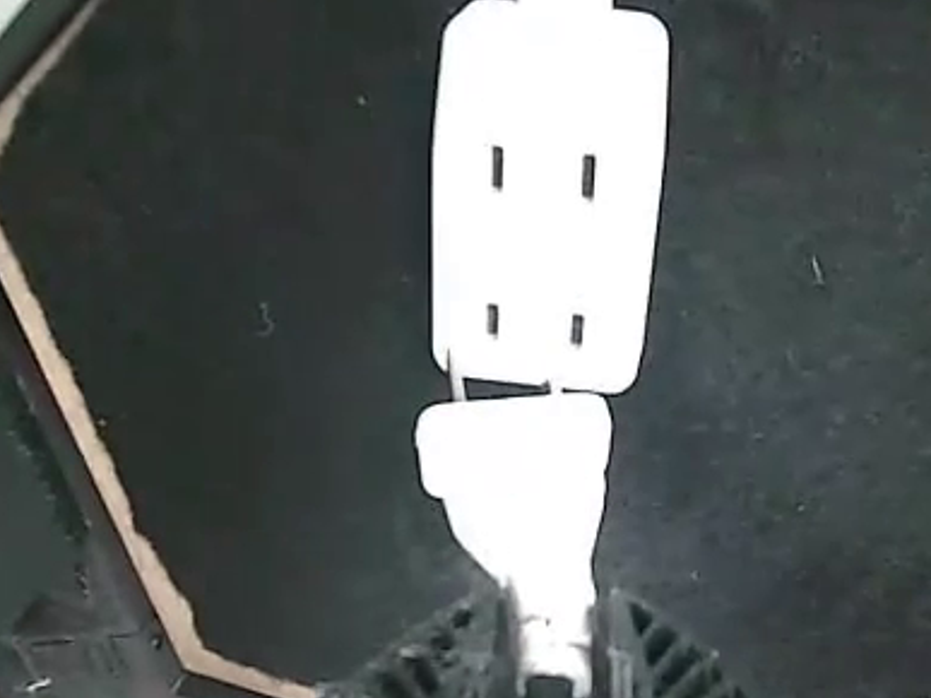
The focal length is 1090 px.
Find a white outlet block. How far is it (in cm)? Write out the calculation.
Pixel: (552, 95)
Edges: (434, 154), (659, 174)
Span in the image = sqrt((659 - 434)^2 + (174 - 154)^2) = 226 px
Actual span: about 2.9 cm
Depth = focal length * actual span / span in the image = 1090 * 2.9 / 226 = 14.0 cm
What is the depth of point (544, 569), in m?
0.13
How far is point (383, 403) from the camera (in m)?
0.17
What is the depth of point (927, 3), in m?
0.14
